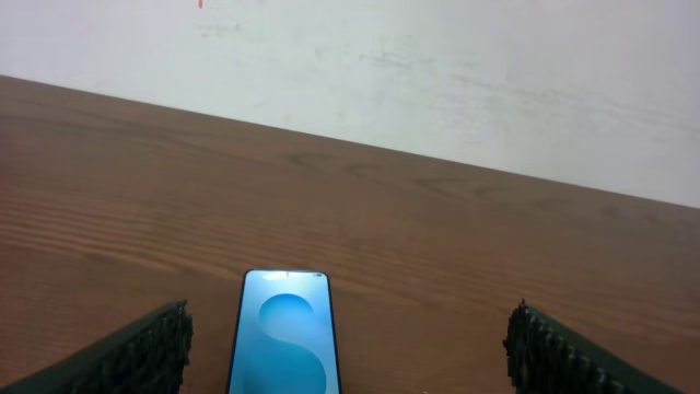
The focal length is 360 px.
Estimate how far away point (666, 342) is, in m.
0.355
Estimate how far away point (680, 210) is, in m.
0.665
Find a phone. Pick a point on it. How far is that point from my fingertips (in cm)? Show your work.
Where the fingertips would meet: pixel (349, 323), depth ≈ 9.5 cm
Phone: pixel (286, 349), depth ≈ 25.7 cm
Forward = object depth − fingertip depth = 25.7 − 9.5 = 16.2 cm
Right of the fingertips ≈ -4.7 cm
Down from the fingertips ≈ 7.7 cm
Total distance = √(forward² + right² + down²) = √(16.2² + (-4.7)² + 7.7²) = 18.5 cm
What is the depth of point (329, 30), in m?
0.518
